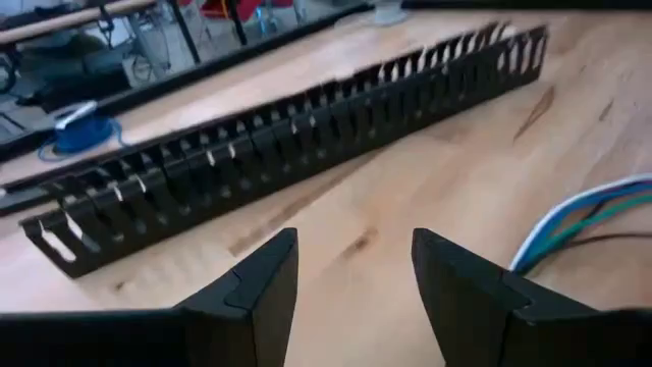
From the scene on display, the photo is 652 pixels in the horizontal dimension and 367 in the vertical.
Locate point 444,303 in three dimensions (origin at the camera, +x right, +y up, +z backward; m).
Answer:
(0.029, -0.029, -0.083)

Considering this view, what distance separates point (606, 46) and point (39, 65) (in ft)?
9.382

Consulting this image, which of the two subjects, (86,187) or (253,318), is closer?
(253,318)

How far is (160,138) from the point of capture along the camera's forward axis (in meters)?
0.237

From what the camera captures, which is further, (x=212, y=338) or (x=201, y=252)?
(x=201, y=252)

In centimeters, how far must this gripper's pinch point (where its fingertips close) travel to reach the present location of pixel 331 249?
7.8

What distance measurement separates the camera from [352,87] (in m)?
0.272

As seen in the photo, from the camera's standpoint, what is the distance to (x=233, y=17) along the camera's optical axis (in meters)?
3.166

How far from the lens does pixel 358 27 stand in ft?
1.922

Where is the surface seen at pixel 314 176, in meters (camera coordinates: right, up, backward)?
(-0.010, 0.008, -0.244)

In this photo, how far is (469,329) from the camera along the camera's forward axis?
0.236 feet

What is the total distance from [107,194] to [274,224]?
97 millimetres

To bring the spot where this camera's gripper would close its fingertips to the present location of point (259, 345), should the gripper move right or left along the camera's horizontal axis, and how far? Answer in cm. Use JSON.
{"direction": "left", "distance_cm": 2.4}

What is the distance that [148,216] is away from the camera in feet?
0.670

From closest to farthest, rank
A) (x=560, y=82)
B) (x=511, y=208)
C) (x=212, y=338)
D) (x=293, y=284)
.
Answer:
(x=212, y=338)
(x=293, y=284)
(x=511, y=208)
(x=560, y=82)

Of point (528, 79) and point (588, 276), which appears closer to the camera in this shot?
point (588, 276)

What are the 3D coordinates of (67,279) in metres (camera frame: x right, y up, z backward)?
(-0.162, -0.057, -0.202)

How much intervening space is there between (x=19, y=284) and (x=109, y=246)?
0.211 feet

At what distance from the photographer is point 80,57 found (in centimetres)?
218.0

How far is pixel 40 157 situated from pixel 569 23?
648 millimetres

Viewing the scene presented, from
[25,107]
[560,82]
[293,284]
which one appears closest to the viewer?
[293,284]

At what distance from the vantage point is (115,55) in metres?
2.310

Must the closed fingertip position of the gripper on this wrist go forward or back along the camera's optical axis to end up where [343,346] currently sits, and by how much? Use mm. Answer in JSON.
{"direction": "forward", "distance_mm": 32}

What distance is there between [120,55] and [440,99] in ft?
9.123

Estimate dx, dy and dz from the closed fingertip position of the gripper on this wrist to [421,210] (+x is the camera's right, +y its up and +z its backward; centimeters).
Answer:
(4.6, 0.5, -8.8)

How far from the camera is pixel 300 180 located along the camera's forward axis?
0.240 meters

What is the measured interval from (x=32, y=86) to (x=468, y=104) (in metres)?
2.725
